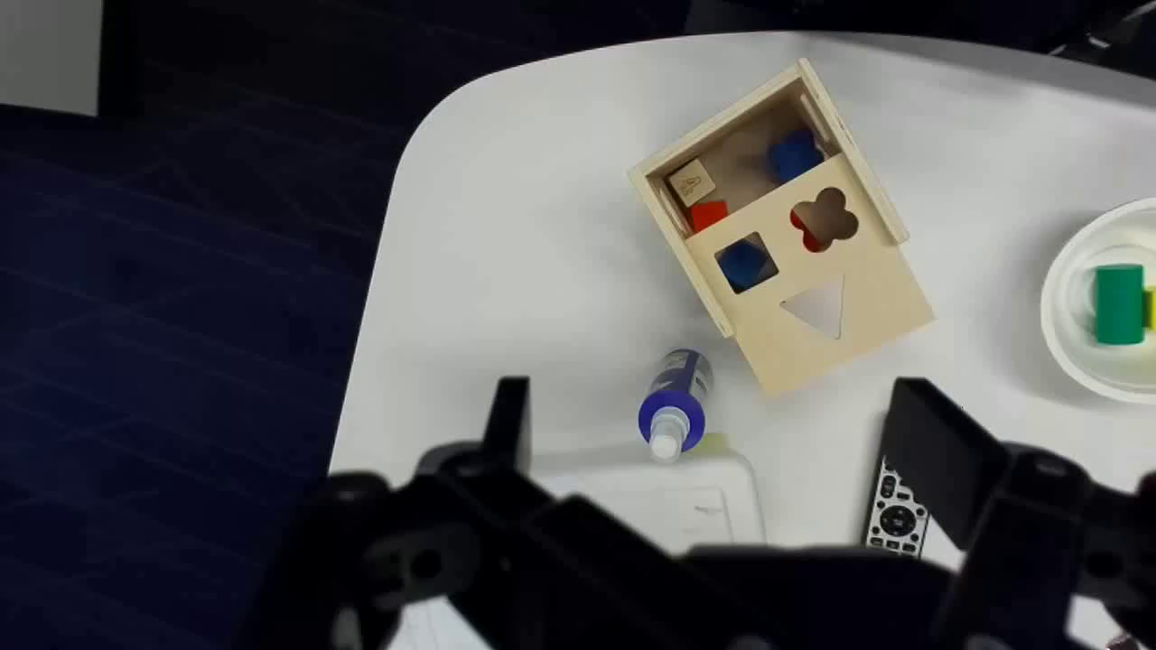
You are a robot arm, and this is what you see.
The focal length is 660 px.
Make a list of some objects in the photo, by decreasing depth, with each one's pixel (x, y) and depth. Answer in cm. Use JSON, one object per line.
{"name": "wooden shape sorter box", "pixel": [713, 189], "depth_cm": 58.6}
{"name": "red block", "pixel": [703, 215], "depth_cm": 57.9}
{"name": "blue block", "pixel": [797, 153], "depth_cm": 55.1}
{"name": "blue block", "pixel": [742, 262], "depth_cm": 53.0}
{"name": "white plastic container", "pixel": [699, 499], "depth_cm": 52.0}
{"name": "green block", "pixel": [1119, 300], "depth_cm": 51.5}
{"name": "white bowl", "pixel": [1126, 233], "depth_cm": 51.5}
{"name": "blue glue bottle", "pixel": [672, 418], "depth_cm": 48.4}

